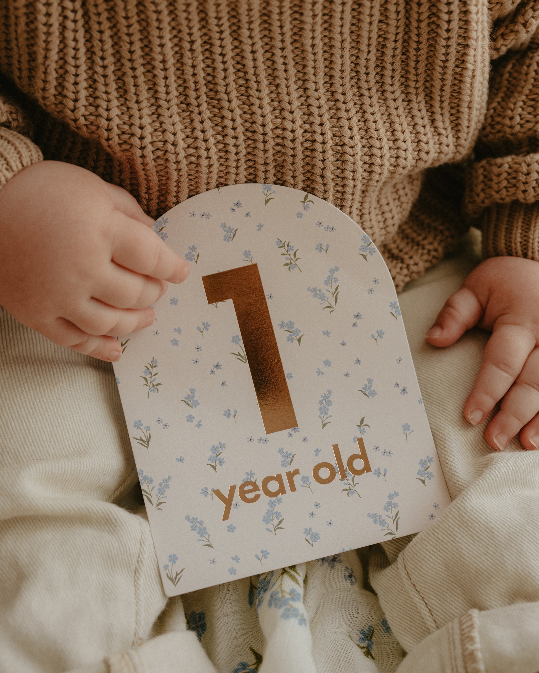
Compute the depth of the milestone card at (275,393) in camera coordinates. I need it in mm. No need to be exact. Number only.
222

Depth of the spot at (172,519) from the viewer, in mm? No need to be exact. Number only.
216

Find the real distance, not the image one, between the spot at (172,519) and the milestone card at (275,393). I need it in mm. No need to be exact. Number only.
53

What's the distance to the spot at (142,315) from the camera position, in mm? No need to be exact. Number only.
217

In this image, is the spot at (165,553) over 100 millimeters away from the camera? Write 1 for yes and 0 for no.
1

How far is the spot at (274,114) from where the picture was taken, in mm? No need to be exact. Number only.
221

